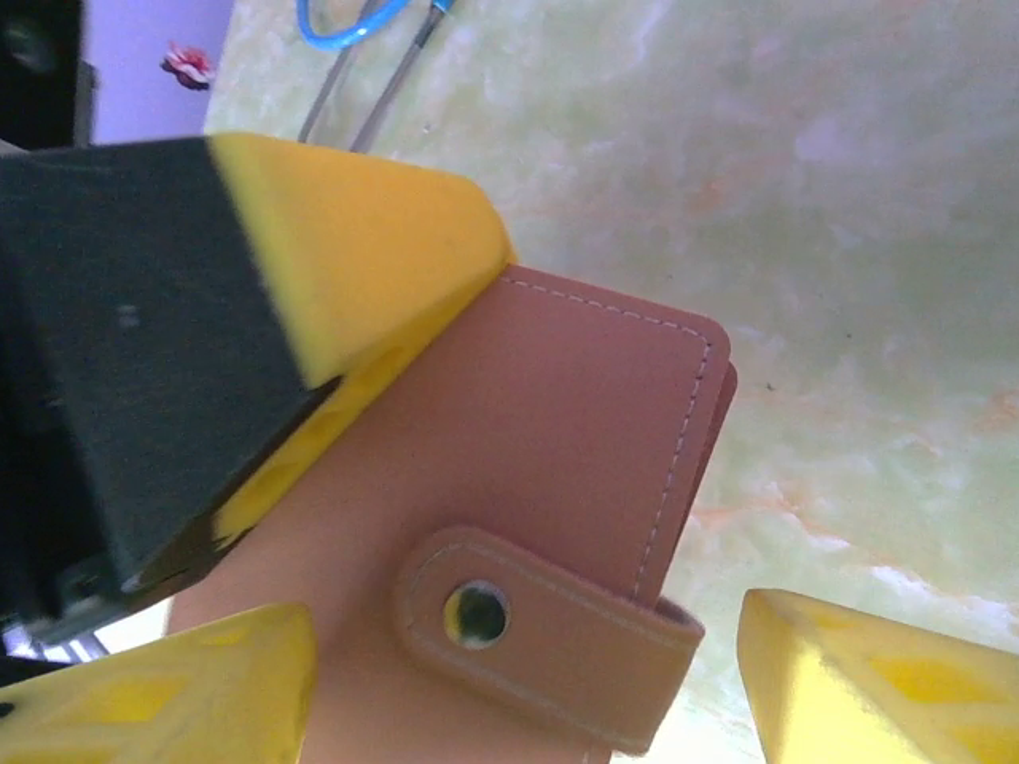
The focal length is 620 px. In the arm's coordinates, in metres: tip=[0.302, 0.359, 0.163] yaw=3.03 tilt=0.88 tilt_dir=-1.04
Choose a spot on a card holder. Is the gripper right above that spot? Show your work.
Card holder: at (542, 430)
Where the gripper would land: (528, 625)
Error right in the picture ≈ 0.005 m
Error up in the picture ≈ 0.029 m
Picture right, in the arm's axes = (cos(yaw), sin(yaw)) = (cos(3.03), sin(3.03)) = (-0.994, 0.111)
Picture up, in the arm's axes = (-sin(yaw), cos(yaw)) = (-0.111, -0.994)
Move = error right × picture right + error up × picture up = 0.005 × (-0.994, 0.111) + 0.029 × (-0.111, -0.994) = (-0.008, -0.028) m
Goal = tip + move = (0.302, 0.359) + (-0.008, -0.028) = (0.294, 0.331) m
Distance to move = √((-0.008)² + (-0.028)²) = 0.029 m
Lined up (within 0.02 m)? 0.029 ≥ 0.02, so no
